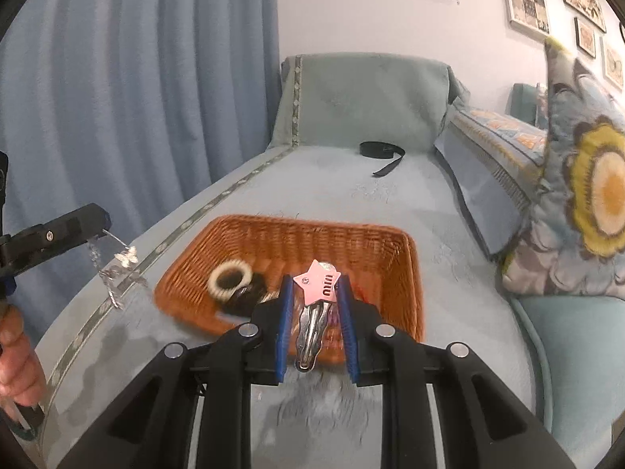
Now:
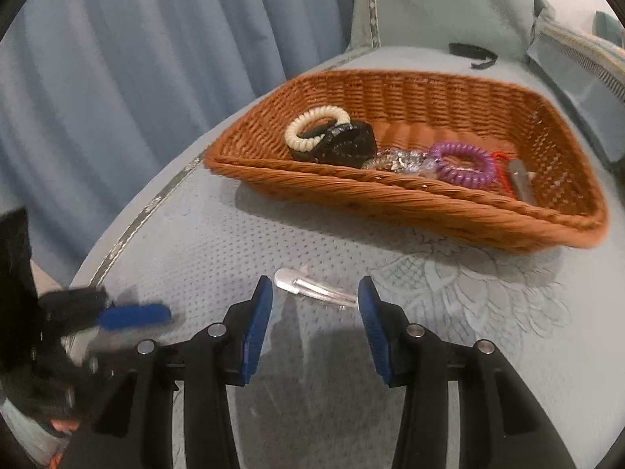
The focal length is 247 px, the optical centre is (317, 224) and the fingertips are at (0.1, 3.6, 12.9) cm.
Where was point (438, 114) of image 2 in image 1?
[321, 255]
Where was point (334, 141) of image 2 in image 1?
[241, 297]
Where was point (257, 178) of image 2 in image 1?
[188, 317]
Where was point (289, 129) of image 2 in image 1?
[210, 278]
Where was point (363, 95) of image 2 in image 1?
[266, 238]
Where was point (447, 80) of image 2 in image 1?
[330, 229]
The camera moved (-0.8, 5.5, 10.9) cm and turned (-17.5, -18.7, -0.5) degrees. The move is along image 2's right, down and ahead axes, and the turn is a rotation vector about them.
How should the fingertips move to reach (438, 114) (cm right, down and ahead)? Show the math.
In image 1: (321, 255)
Lens distortion: too large to triangulate
Estimated depth ≈ 21.5 cm
Right of the camera ≈ 12.6 cm
Down from the camera ≈ -11.4 cm
Offset = (right, down, depth) - fingertips = (12.6, -11.4, 21.5) - (0.1, 3.6, 12.9) = (12.5, -15.0, 8.6) cm
Between the fingers? no
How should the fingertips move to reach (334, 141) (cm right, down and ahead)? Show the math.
In image 1: (241, 297)
Lens distortion: too large to triangulate
Estimated depth ≈ 16.3 cm
Right of the camera ≈ 1.2 cm
Down from the camera ≈ -5.7 cm
Offset = (right, down, depth) - fingertips = (1.2, -5.7, 16.3) - (0.1, 3.6, 12.9) = (1.1, -9.3, 3.4) cm
Between the fingers? no
